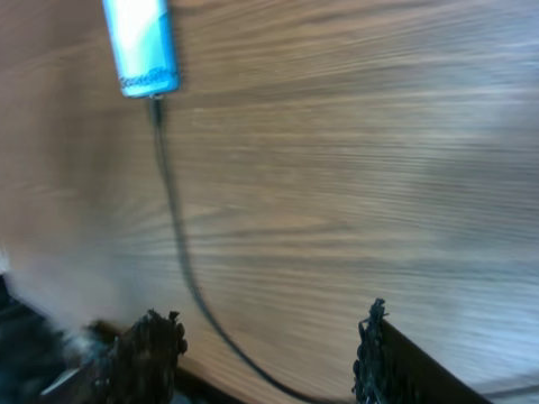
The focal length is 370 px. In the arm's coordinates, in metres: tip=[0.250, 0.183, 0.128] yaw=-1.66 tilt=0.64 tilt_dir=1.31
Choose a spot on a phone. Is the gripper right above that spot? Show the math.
Phone: at (126, 21)
Going straight down, the gripper lands at: (421, 199)
Offset right in the image ≈ -0.241 m
Offset up in the image ≈ 0.107 m
Image right, in the arm's axes = (cos(yaw), sin(yaw)) = (cos(-1.66), sin(-1.66)) = (-0.089, -0.996)
Image up, in the arm's axes = (-sin(yaw), cos(yaw)) = (0.996, -0.089)
Move = offset right × image right + offset up × image up = -0.241 × (-0.089, -0.996) + 0.107 × (0.996, -0.089) = (0.128, 0.231) m
New position = tip + move = (0.250, 0.183) + (0.128, 0.231) = (0.378, 0.414) m
Length of the move = √(0.128² + 0.231²) = 0.264 m
Lined up (within 0.02 m)? 0.264 ≥ 0.02, so no
